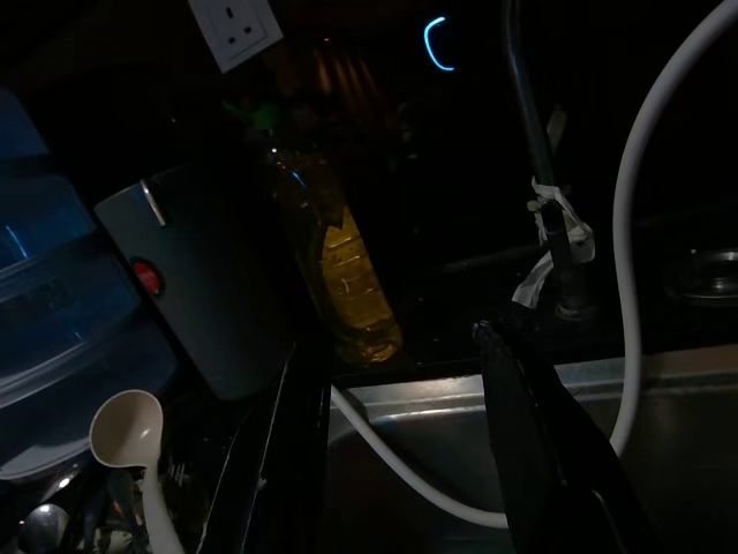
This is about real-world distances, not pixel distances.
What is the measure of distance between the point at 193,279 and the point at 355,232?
0.530 feet

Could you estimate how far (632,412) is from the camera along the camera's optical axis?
325 millimetres

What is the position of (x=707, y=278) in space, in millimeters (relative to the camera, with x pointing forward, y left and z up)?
(347, -256, -10)

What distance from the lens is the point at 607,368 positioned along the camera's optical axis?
13.56 inches

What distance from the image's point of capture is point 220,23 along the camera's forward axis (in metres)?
0.437

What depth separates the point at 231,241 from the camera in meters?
0.453

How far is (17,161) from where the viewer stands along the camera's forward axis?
0.480 m

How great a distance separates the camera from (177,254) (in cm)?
43.0

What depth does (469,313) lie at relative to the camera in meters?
0.456

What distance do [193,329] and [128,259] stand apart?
93mm

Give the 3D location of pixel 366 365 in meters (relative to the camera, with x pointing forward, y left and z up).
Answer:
(0.464, 0.002, -0.099)

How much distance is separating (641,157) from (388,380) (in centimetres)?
28.0

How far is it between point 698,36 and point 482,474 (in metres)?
0.343

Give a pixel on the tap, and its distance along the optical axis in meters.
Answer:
(541,218), 0.352 meters

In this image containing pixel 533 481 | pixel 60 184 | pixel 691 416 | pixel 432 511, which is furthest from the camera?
pixel 60 184

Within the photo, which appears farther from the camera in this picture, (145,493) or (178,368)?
(178,368)

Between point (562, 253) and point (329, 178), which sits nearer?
point (562, 253)

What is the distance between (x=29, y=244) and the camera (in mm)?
489
